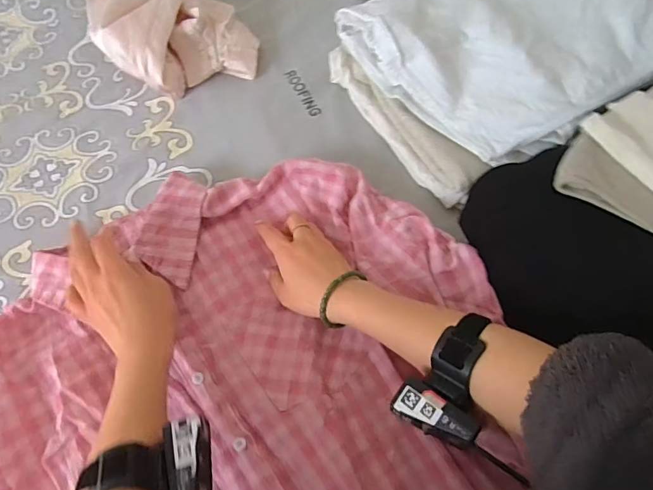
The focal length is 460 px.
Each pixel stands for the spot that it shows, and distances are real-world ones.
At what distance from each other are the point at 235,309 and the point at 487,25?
43.4cm

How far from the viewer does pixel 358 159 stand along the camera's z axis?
0.588 meters

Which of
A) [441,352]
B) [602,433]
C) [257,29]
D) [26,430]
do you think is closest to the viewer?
[602,433]

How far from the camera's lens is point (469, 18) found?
53.8 cm

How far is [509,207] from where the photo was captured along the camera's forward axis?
53.5 cm

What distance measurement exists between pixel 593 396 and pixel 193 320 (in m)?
0.397

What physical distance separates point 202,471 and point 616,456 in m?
0.290

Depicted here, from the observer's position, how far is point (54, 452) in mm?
435

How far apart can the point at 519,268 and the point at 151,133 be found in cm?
50.3

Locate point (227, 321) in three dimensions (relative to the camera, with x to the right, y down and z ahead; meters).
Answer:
(-0.105, 0.083, 0.496)

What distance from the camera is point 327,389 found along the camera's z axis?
18.15 inches

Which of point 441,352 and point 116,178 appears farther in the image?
point 116,178

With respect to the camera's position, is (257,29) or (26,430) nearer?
(26,430)

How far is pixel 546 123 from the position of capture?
49.3 centimetres

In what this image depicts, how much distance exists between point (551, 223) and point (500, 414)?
24.8 cm

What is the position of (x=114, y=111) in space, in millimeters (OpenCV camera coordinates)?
(-288, -180, 653)

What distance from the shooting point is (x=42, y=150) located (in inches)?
24.75

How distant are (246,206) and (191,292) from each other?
12.4 cm

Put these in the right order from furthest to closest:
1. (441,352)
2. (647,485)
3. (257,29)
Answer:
(257,29) → (441,352) → (647,485)

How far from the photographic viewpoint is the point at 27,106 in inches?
26.13

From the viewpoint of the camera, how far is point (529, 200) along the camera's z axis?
0.512 m

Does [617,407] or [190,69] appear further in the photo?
[190,69]

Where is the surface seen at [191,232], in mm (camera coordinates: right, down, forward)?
(-153, -13, 536)
